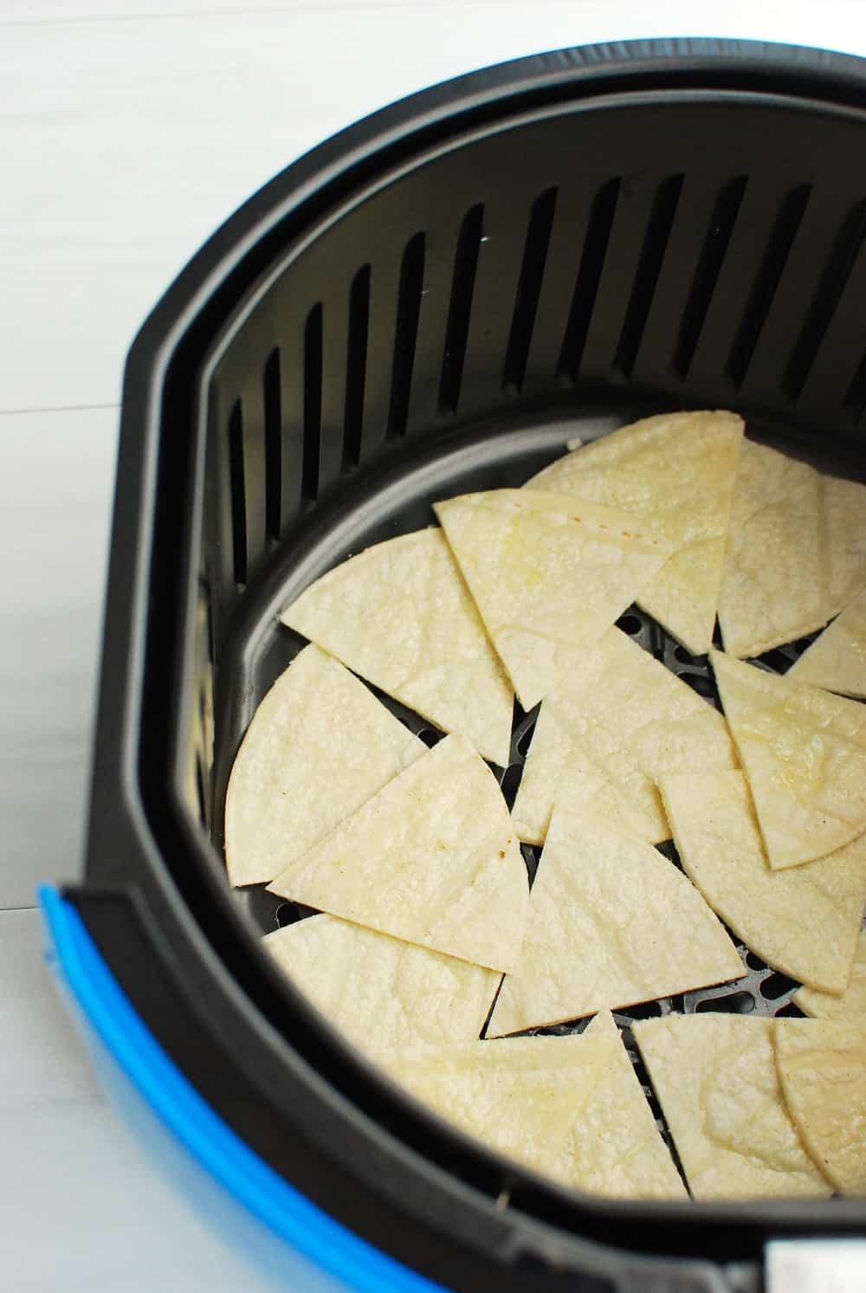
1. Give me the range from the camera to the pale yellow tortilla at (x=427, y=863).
523 mm
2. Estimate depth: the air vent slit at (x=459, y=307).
551 mm
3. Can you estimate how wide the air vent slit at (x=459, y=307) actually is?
6 mm
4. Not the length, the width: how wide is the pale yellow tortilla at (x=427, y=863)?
62 mm
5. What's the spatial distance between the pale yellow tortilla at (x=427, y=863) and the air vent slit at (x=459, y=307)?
156 mm
